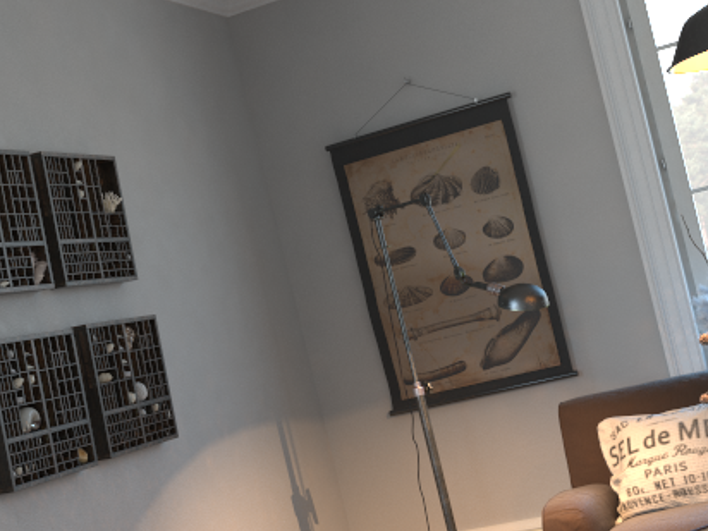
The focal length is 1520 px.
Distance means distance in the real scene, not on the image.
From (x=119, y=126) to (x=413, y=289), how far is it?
4.91 feet

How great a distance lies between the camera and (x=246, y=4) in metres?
6.38

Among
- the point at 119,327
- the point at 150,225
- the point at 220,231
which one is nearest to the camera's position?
the point at 119,327

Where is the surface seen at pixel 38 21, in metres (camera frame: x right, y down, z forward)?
(-1.02, -0.79, 4.92)

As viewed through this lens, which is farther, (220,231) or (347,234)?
(347,234)

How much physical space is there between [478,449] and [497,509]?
0.25 metres

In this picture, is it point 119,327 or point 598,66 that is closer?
point 119,327

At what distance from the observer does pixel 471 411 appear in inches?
242

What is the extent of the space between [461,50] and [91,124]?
1695 millimetres

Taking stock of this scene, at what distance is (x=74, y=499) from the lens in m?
4.41

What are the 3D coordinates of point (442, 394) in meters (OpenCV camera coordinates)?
(0.35, 0.52, 6.14)

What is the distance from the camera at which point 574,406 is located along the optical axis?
542 cm

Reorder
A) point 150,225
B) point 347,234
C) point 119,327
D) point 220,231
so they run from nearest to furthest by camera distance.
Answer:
1. point 119,327
2. point 150,225
3. point 220,231
4. point 347,234

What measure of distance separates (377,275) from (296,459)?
2.70 feet

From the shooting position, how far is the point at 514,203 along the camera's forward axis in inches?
237

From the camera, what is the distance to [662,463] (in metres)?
5.04

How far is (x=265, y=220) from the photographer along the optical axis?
6288 mm

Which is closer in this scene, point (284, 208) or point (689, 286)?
point (689, 286)

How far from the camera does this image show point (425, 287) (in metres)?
6.14

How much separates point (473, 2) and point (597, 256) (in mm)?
1113

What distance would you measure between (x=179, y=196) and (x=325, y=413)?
1.27m

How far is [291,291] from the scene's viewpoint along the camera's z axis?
20.9ft

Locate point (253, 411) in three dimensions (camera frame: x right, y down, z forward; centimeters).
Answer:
(-38, 55, 572)
